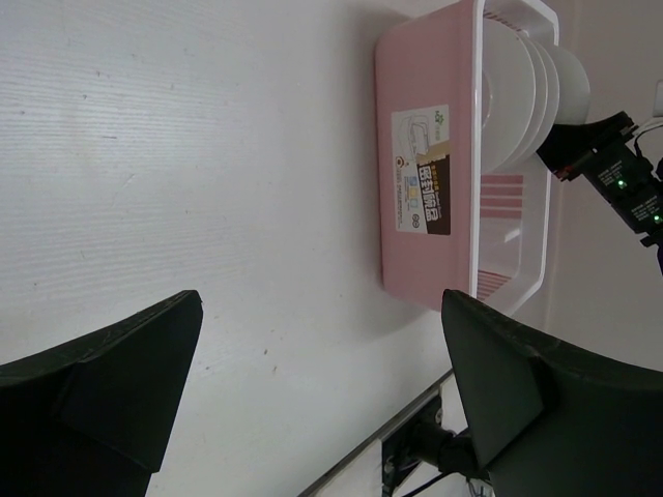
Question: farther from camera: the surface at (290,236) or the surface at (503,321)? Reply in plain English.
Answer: Between the surface at (290,236) and the surface at (503,321), the more distant from the lens is the surface at (290,236).

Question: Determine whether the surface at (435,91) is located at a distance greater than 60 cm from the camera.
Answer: no

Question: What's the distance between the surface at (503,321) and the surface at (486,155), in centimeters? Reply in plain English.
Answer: Between the surface at (503,321) and the surface at (486,155), the distance is 40.8 cm.

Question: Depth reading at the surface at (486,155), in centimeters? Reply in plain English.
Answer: The z-distance from the camera to the surface at (486,155) is 47.1 cm.

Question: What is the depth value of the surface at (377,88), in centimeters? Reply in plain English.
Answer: The camera's distance to the surface at (377,88) comes out to 51.8 cm.

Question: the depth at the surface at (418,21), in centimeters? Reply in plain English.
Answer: From the viewpoint of this photo, the surface at (418,21) is 46.6 cm away.

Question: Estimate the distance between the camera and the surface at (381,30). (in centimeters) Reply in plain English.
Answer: The surface at (381,30) sits 52.5 cm from the camera.

